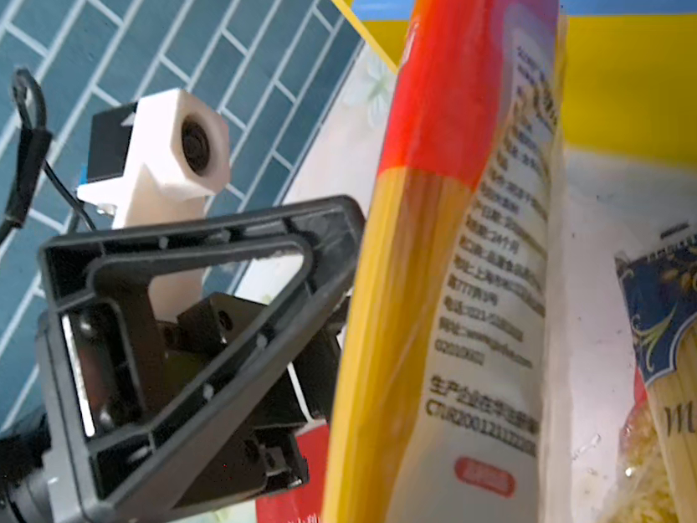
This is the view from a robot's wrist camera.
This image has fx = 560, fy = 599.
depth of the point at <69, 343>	132 mm
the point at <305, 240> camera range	130 mm
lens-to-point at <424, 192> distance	109 mm
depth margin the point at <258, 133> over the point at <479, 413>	561 mm
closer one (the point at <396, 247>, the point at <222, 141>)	the point at <396, 247>
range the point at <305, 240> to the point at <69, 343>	62 mm
